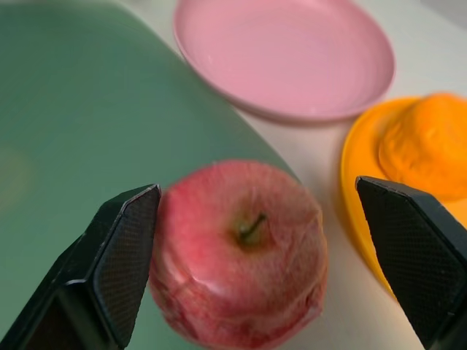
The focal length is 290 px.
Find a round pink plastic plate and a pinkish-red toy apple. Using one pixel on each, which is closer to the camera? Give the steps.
Round pink plastic plate: at (295, 60), depth ≈ 26.3 cm
Pinkish-red toy apple: at (238, 273), depth ≈ 8.8 cm
Comparison: 8.8 < 26.3
Answer: pinkish-red toy apple
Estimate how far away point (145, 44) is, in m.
0.239
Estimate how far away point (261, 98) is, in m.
0.227
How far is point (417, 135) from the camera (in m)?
0.177
